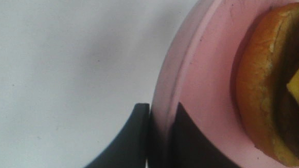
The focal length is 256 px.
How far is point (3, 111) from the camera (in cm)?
20.6
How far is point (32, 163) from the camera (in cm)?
21.8
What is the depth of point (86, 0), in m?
0.235
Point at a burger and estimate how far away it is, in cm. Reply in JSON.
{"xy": [281, 101], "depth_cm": 13.4}
